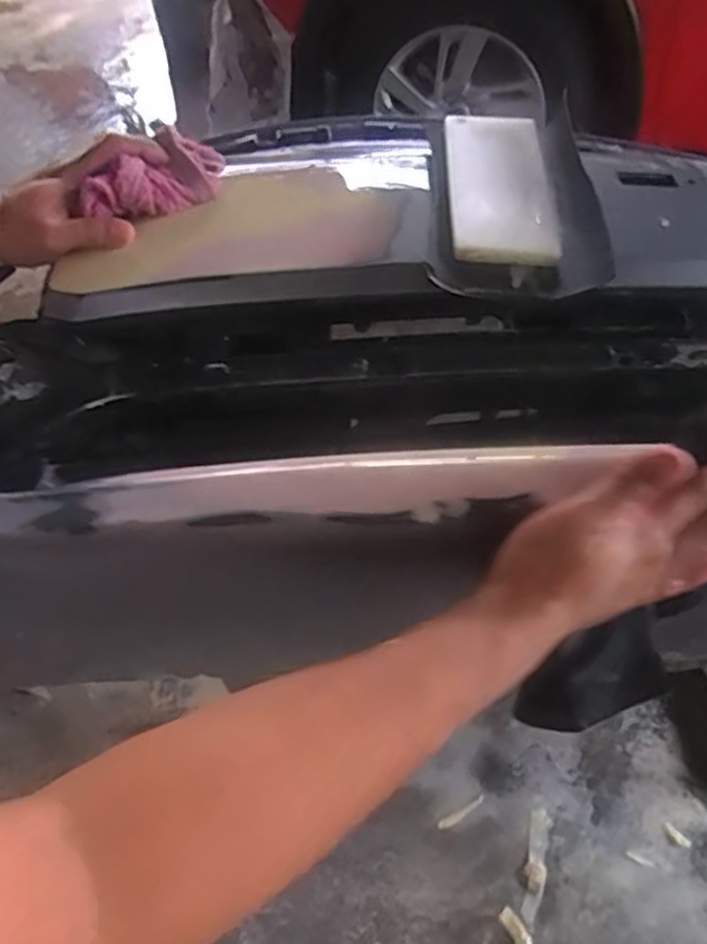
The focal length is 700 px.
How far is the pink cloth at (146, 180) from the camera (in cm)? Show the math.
Edge pixels: (77, 217), (194, 141)
Physical size: about 11.1 cm
Size in the image = sqrt((194 - 77)^2 + (217 - 141)^2) = 140 px
Depth = focal length * physical size / size in the image = 700 * 11.1 / 140 = 55.5 cm
